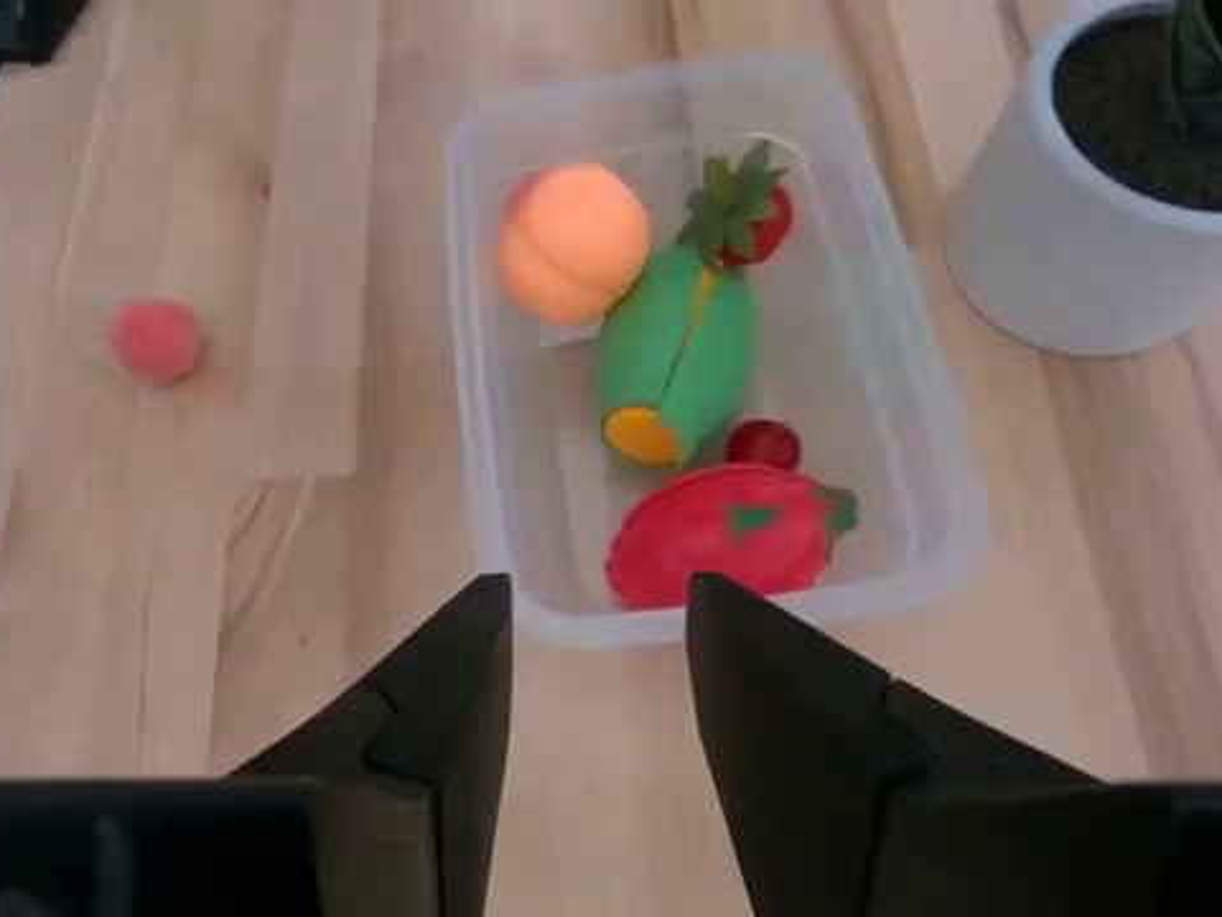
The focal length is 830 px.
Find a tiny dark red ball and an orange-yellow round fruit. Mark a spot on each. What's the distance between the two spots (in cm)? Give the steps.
Tiny dark red ball: pixel (762, 444), depth ≈ 26.6 cm
Orange-yellow round fruit: pixel (571, 243), depth ≈ 25.0 cm
Difference across the image ≈ 8.7 cm
Depth difference = 26.6 − 25.0 = 1.6 cm
Distance = √(difference across the image² + depth difference²) = √(8.7² + 1.6²) = 8.8 cm
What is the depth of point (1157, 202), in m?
0.24
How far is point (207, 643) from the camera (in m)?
0.29
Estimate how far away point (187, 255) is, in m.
0.35
